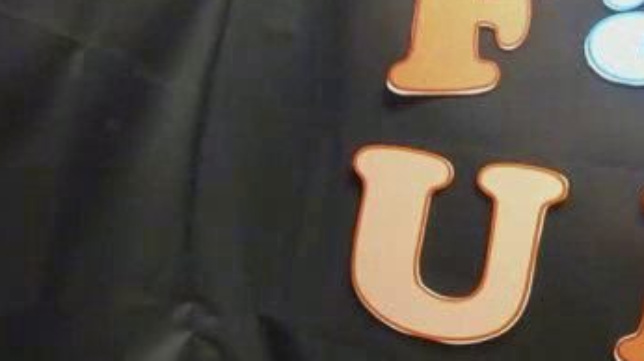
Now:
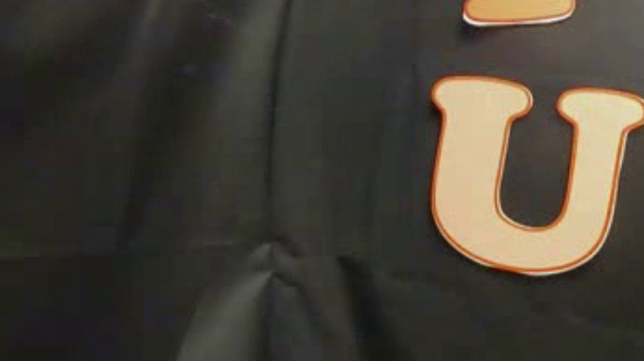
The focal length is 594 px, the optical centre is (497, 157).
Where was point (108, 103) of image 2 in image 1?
[33, 161]
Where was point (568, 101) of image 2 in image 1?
[488, 175]
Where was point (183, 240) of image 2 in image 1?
[105, 298]
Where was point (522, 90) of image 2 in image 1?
[443, 162]
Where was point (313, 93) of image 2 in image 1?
[235, 152]
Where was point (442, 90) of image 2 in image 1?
[363, 158]
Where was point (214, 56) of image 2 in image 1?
[139, 113]
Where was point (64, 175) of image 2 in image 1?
out of view
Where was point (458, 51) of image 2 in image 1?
[382, 118]
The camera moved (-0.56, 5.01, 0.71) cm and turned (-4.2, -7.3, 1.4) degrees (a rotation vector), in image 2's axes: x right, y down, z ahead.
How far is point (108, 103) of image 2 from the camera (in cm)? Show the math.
Match in image 1: (33, 161)
Lens distortion: too large to triangulate
Estimated depth ≈ 61.5 cm
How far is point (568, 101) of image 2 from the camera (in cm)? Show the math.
Match in image 1: (488, 175)
Lens distortion: too large to triangulate
Estimated depth ≈ 82.8 cm
